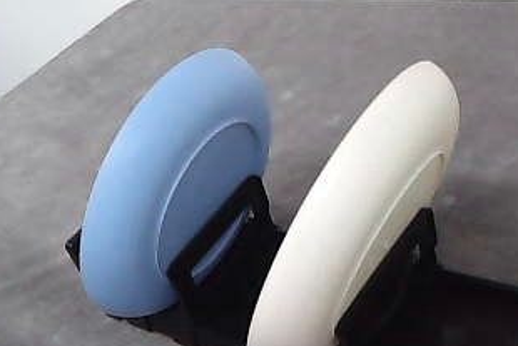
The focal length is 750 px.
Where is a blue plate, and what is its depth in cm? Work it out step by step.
Location: (196, 136)
Edges: (91, 297), (249, 65)
Apparent size = √((249 - 91)² + (297 - 65)²) = 281 px
Actual size ≈ 18.3 cm
Distance from the camera = focal length × actual size / apparent size = 750 × 18.3 / 281 = 48.8 cm
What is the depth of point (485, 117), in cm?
63.1
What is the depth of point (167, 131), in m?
0.44
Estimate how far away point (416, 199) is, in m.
0.41
